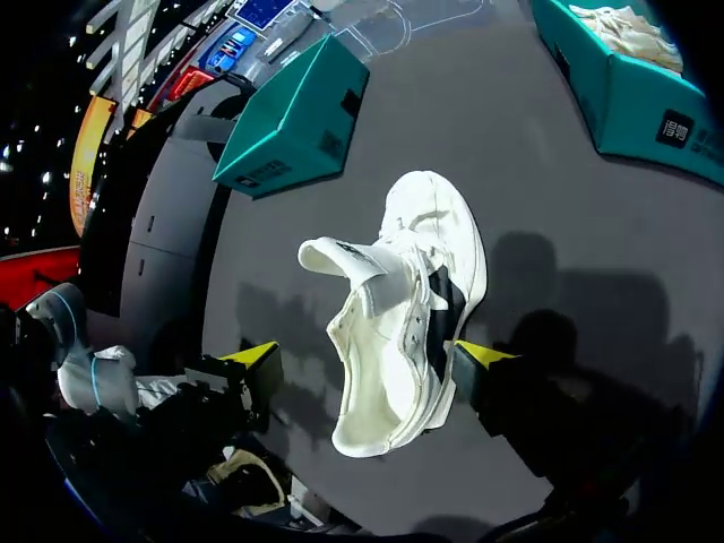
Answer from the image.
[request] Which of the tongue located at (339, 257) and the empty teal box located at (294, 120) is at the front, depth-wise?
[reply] Should be the tongue.
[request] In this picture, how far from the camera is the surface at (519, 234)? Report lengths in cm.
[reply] Maybe 21.3 cm.
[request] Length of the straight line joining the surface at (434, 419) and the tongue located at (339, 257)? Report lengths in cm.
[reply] roughly 20.6 cm
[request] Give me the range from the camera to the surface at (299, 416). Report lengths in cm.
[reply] I'd estimate 34.8 cm.
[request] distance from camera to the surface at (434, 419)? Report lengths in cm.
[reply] 20.5 cm from the camera.
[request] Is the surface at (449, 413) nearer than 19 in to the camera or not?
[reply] Yes
